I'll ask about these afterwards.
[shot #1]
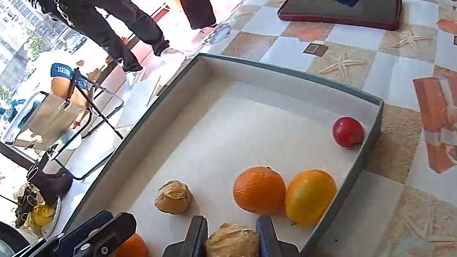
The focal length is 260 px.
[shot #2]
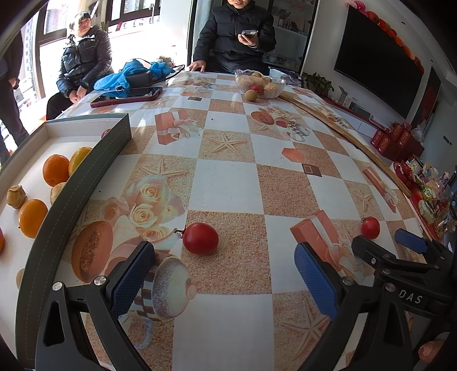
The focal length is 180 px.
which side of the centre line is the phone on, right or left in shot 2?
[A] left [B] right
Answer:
[A] left
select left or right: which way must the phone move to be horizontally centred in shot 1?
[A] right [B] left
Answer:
[B] left
